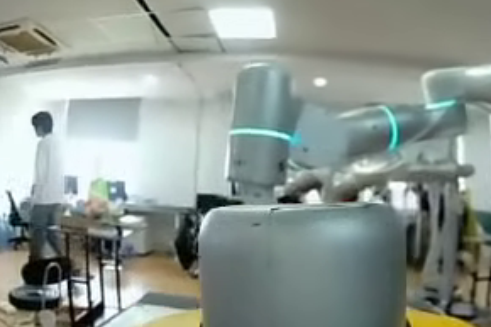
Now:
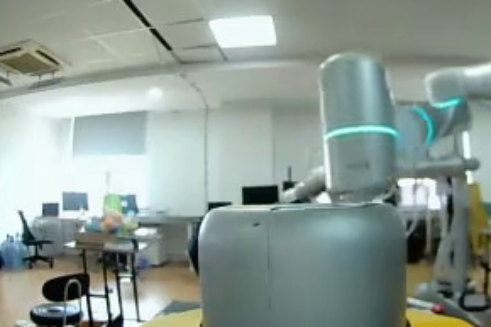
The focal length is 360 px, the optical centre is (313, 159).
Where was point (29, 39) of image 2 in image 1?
[27, 17]
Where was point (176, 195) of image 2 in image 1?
[166, 185]
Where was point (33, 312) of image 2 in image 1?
[11, 294]
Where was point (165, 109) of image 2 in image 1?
[159, 97]
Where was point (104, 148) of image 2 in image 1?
[96, 132]
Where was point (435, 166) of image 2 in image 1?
[429, 170]
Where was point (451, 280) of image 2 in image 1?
[438, 287]
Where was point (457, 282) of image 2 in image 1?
[444, 289]
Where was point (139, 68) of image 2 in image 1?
[136, 54]
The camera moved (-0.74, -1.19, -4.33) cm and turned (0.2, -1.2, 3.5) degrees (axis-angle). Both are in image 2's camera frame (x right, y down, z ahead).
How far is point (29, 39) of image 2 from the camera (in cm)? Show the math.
Match in image 1: (27, 17)
Lens distortion: too large to triangulate
Depth: about 264.3 cm
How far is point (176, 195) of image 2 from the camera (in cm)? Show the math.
Match in image 1: (166, 185)
Lens distortion: too large to triangulate
Depth: about 480.4 cm
